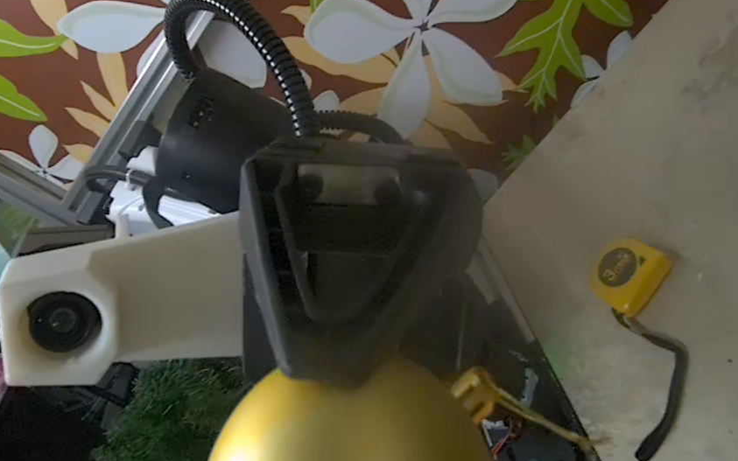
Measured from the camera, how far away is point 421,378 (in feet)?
0.368

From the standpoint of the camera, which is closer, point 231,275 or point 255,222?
point 255,222

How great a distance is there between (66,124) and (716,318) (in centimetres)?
66.7

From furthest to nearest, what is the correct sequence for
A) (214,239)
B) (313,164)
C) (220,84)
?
1. (220,84)
2. (214,239)
3. (313,164)

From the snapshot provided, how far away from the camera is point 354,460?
10.0 centimetres

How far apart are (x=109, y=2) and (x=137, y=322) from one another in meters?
0.533

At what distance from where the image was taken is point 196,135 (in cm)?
24.7

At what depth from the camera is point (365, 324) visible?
119mm

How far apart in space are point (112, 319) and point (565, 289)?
490 millimetres

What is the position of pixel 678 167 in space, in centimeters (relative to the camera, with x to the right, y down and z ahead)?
(28.3, -5.5, 54.6)

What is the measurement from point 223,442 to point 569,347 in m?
0.492

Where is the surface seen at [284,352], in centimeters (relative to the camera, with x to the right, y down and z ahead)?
(-1.6, 2.1, 11.1)

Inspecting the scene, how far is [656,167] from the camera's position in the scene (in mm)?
567

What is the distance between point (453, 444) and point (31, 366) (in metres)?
0.134

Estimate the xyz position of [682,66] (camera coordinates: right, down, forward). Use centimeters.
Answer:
(31.6, -15.5, 59.7)

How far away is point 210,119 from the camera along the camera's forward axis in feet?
0.807

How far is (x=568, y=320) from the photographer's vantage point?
56.6 centimetres

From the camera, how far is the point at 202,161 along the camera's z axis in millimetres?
250

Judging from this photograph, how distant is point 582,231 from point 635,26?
29.5 centimetres

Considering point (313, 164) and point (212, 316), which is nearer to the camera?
point (313, 164)

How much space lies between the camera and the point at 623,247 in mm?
520

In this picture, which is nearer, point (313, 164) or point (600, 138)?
point (313, 164)

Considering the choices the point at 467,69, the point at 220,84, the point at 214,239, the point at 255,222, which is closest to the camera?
the point at 255,222
